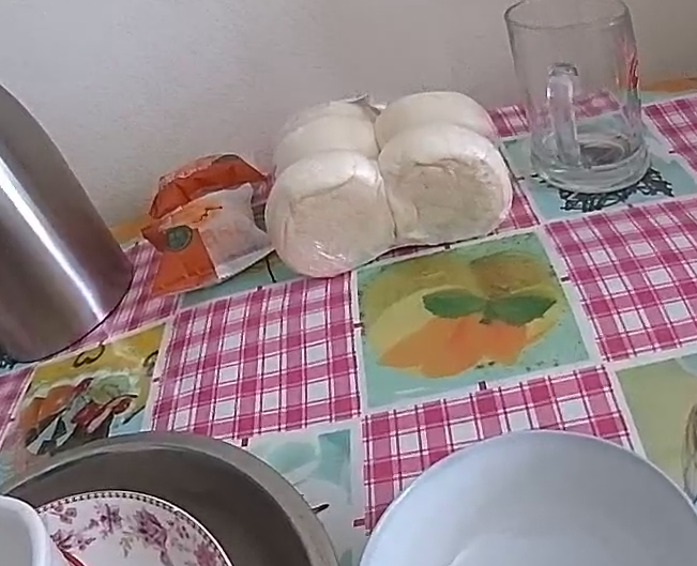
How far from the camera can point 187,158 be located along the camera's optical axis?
1.948 feet

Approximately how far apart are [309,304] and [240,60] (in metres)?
0.266

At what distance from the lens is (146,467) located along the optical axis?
0.840ft

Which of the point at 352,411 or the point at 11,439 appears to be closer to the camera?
the point at 352,411

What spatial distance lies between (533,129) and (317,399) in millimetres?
241

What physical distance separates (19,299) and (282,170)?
0.209 meters

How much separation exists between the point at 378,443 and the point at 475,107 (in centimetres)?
23.6

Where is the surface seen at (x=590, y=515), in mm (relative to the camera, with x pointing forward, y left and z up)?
(206, -86, -75)

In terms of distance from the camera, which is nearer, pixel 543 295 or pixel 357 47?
pixel 543 295

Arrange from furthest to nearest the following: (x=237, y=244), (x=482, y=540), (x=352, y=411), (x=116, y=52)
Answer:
(x=116, y=52)
(x=237, y=244)
(x=352, y=411)
(x=482, y=540)

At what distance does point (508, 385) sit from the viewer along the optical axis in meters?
0.309

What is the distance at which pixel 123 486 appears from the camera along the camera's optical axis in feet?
0.832

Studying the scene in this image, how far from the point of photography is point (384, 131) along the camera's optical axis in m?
0.413

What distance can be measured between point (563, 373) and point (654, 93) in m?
0.318

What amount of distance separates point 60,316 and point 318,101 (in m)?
0.288

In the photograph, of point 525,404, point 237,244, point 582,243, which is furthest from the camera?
point 237,244

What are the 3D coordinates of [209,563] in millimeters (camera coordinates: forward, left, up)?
(214, 49, -99)

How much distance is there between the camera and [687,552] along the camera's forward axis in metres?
0.173

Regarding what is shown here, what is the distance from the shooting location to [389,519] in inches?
8.12

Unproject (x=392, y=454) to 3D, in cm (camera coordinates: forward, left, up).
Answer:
(29.6, -2.1, -7.8)

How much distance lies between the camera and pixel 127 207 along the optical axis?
0.615m

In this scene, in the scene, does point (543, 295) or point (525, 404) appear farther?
point (543, 295)

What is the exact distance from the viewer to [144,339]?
430 mm
